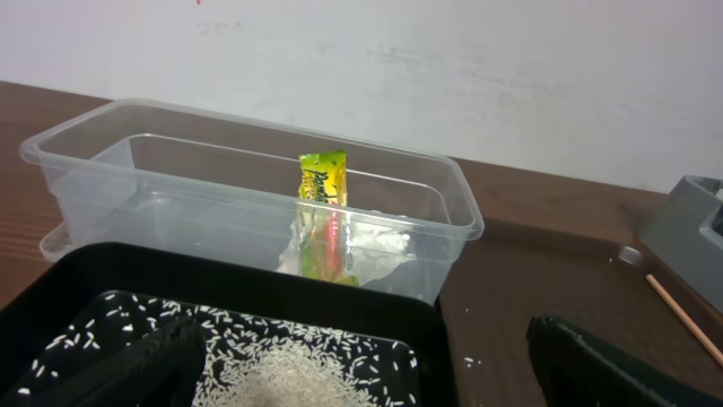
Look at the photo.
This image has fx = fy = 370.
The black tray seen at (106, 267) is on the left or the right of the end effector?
Left.

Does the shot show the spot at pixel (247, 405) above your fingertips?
No.

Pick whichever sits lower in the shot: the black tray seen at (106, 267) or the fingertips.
The fingertips.

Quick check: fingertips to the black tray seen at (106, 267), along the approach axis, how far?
145 mm.

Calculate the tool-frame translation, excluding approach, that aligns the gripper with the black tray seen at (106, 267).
186 mm to the left, 85 mm down.

